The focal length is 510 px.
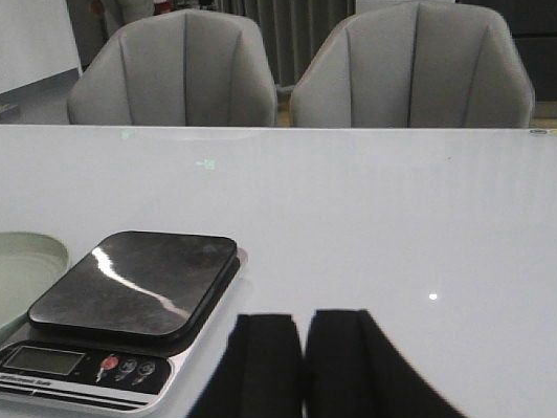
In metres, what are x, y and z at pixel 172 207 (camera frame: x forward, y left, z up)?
(0.652, 0.133, 0.001)

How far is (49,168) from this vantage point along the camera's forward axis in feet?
2.68

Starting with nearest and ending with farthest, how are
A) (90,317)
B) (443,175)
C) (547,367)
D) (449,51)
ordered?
(547,367) → (90,317) → (443,175) → (449,51)

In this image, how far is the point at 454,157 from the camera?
729 mm

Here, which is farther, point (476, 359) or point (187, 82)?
point (187, 82)

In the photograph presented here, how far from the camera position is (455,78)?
1.07 m

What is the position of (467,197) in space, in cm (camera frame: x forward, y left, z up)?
(61.5, -22.7, 1.4)

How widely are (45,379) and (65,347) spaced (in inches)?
1.26

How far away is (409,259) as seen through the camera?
0.50 m

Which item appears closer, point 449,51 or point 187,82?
point 449,51

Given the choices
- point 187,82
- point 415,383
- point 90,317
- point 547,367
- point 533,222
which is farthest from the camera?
point 187,82

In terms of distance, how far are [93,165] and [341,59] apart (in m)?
0.59

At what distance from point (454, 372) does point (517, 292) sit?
0.394 ft

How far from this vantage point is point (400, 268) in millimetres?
489

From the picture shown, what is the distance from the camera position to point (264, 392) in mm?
86

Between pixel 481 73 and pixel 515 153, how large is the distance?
36.4 cm

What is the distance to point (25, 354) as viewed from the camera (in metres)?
0.39

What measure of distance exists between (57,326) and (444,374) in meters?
0.29

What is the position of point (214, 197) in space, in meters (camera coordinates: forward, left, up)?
(0.672, 0.084, 0.015)

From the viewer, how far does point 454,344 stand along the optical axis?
0.39 meters

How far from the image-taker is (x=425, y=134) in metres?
0.82

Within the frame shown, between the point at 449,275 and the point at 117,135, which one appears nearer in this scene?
the point at 449,275

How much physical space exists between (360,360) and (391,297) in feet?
1.21
